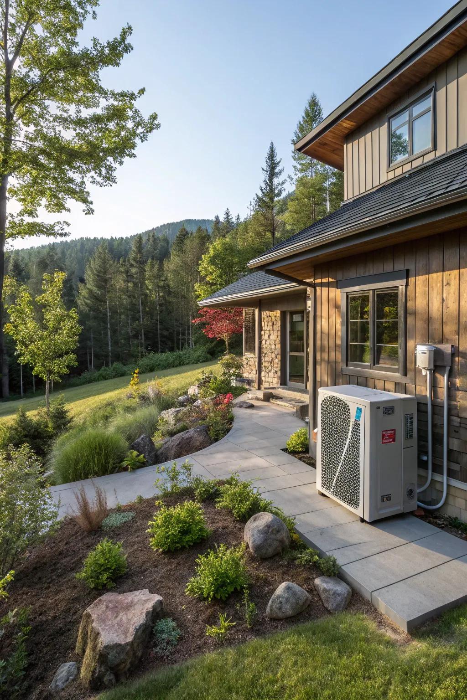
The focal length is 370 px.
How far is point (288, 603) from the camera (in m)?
2.43
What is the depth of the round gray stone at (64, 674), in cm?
204.9
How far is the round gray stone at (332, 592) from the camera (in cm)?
255.7
